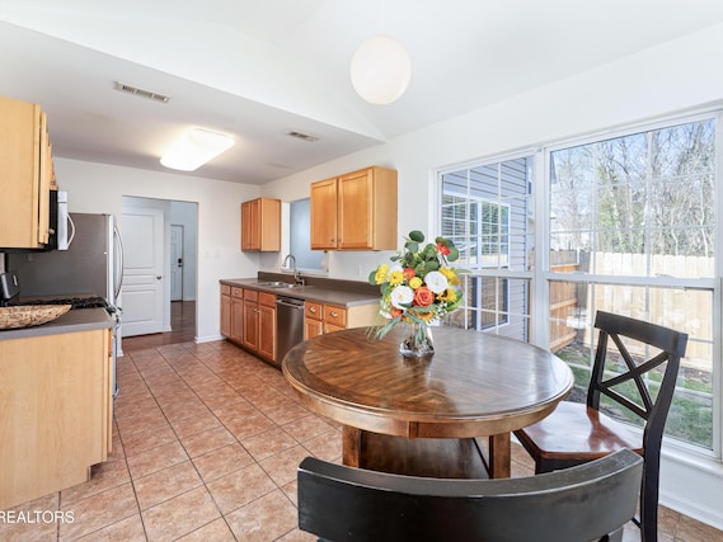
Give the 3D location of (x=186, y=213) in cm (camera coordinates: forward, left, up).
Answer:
(897, 448, 146)

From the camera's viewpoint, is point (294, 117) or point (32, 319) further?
point (294, 117)

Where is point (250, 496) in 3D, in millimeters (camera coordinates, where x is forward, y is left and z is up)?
(1873, 590, -1211)

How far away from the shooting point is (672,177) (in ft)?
6.16

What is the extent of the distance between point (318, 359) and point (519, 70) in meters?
2.21

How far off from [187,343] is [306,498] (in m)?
5.18

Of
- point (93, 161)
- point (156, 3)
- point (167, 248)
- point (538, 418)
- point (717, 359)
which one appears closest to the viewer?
point (538, 418)

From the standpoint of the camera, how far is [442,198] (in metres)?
3.07

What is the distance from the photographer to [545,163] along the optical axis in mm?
2370

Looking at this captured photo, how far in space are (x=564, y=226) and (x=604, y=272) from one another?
38 cm

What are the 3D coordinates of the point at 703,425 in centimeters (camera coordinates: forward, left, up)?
(180, -180, -81)

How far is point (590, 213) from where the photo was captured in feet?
7.16

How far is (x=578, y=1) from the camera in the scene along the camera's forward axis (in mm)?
1770

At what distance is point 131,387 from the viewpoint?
11.0 feet

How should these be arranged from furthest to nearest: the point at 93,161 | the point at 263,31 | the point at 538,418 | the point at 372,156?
the point at 93,161
the point at 372,156
the point at 263,31
the point at 538,418

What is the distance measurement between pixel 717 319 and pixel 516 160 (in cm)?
150

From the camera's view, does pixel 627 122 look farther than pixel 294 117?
No

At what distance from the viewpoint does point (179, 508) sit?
178cm

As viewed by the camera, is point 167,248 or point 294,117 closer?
point 294,117

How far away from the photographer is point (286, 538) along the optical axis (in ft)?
5.28

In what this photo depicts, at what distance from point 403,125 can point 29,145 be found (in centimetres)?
253

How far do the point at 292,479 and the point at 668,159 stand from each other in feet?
9.13

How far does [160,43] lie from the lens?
84.6 inches
